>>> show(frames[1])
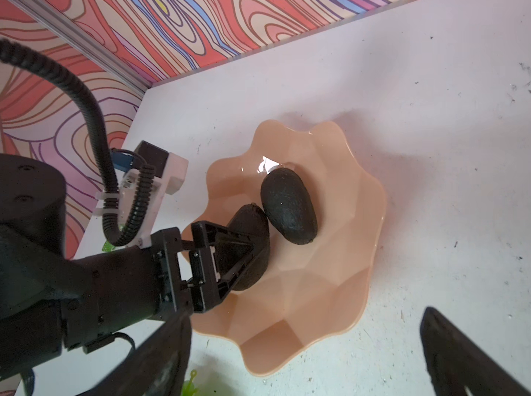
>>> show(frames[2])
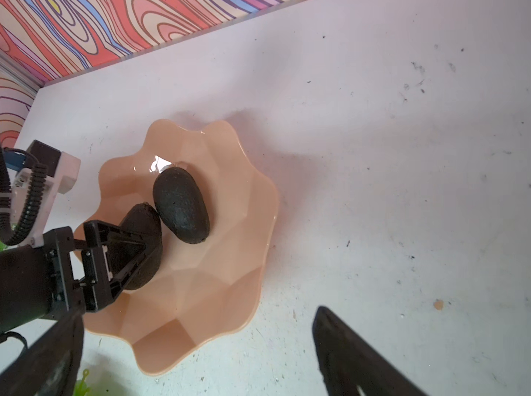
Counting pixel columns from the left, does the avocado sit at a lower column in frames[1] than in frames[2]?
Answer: no
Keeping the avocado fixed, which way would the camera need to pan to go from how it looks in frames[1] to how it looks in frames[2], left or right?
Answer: right
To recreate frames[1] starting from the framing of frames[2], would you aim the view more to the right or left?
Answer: left
